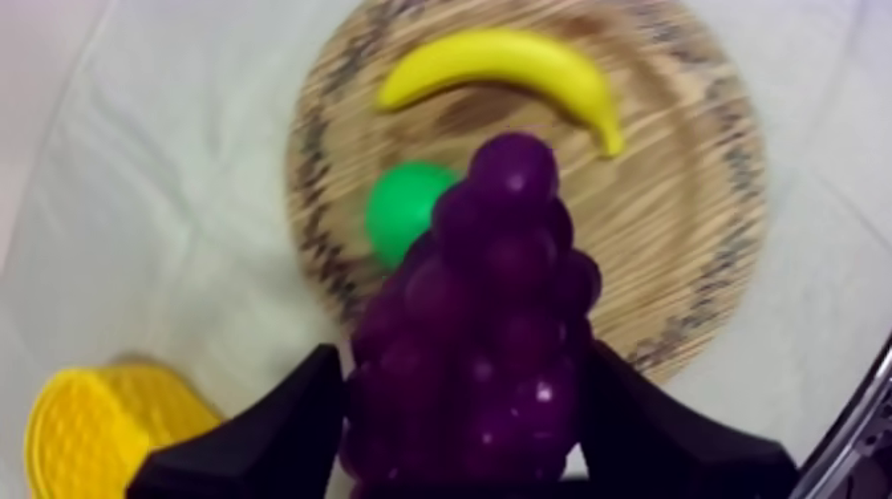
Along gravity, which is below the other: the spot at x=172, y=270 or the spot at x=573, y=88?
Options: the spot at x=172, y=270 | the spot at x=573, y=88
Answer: the spot at x=172, y=270
